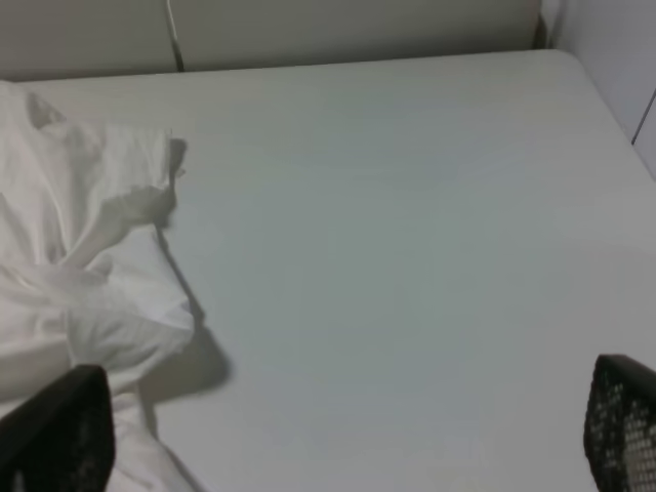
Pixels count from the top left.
In this picture, how far from the camera is pixel (567, 450)?
a. 39.2 centimeters
b. 63.9 centimeters
c. 14.8 centimeters
d. 24.1 centimeters
a
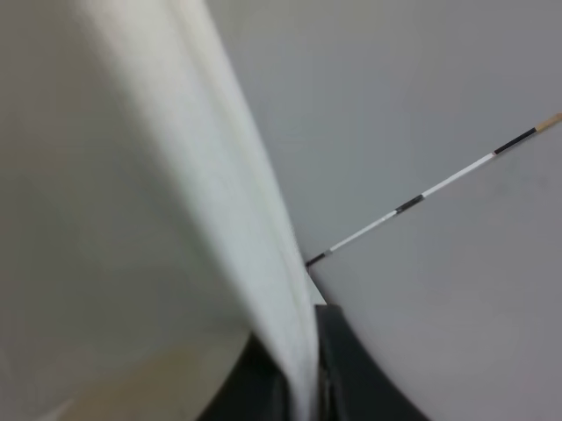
In this picture, how far from the camera is pixel (459, 127)?
a. 59.5 centimeters
b. 164.4 centimeters
c. 98.9 centimeters
a
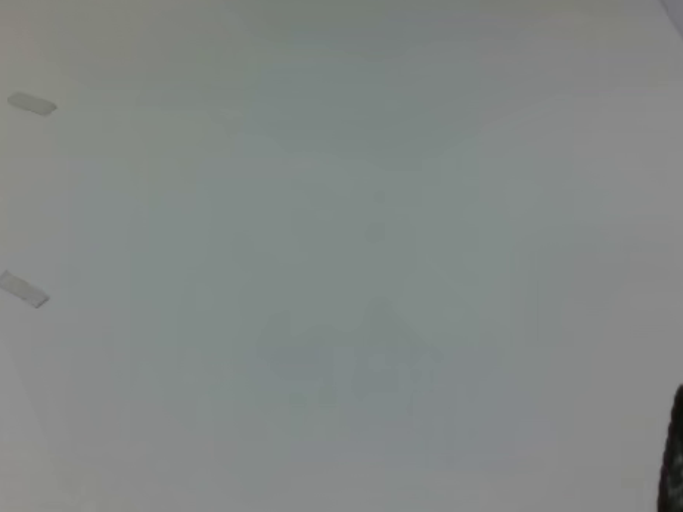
In this picture, how far from the camera is pixel (447, 286)?
a. 47.6 centimeters
b. 23.5 centimeters
a
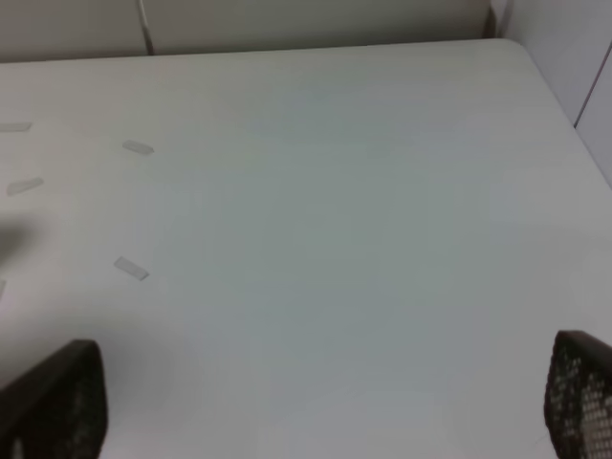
In this picture, how far from the camera is pixel (301, 163)?
a. 88.1 centimeters
b. 55.7 centimeters
b
